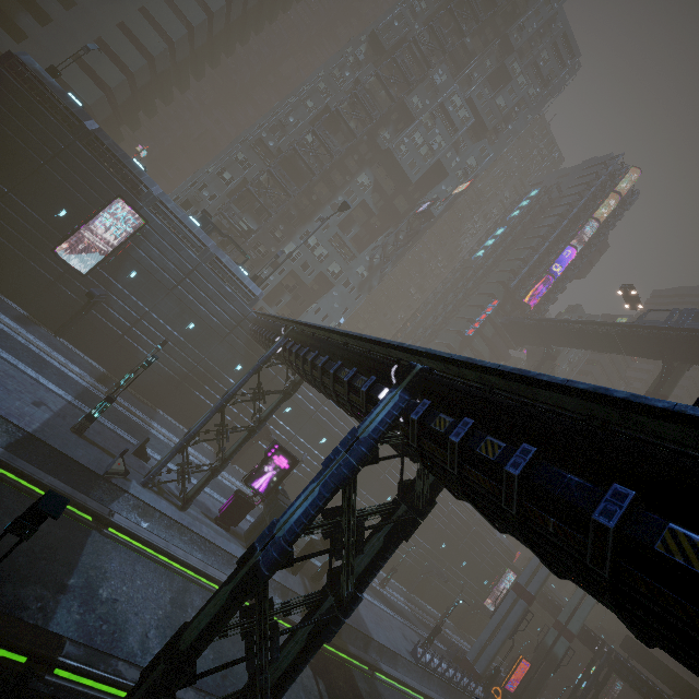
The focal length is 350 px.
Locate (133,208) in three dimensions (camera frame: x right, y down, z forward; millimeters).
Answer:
(-16770, -10996, 27172)

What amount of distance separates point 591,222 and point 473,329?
3636cm

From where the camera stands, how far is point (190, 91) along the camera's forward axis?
67562 millimetres

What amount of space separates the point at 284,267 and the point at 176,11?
30.1 m

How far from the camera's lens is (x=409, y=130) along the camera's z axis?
48594 millimetres

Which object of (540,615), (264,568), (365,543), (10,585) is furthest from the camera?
(540,615)

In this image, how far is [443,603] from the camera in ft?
160

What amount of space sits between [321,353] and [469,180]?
47189mm

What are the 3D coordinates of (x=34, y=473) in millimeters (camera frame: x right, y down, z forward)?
(-13080, 5146, 14508)

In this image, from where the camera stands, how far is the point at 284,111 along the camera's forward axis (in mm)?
45062

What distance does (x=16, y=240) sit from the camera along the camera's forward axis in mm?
25703

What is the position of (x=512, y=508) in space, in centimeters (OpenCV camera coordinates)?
(252, 245, 539)

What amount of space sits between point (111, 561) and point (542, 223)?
2982 inches

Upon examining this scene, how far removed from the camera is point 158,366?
30516mm

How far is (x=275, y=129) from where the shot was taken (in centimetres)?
4506

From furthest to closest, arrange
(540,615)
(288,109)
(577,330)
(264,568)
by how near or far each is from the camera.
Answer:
(540,615), (577,330), (288,109), (264,568)

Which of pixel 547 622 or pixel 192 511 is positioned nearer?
pixel 192 511

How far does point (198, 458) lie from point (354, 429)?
78.6 ft

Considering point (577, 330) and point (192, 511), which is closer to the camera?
point (192, 511)

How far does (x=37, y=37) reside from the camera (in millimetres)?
35000

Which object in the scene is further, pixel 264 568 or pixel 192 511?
pixel 192 511

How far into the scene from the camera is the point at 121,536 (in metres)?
16.1

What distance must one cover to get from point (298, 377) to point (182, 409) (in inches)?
618
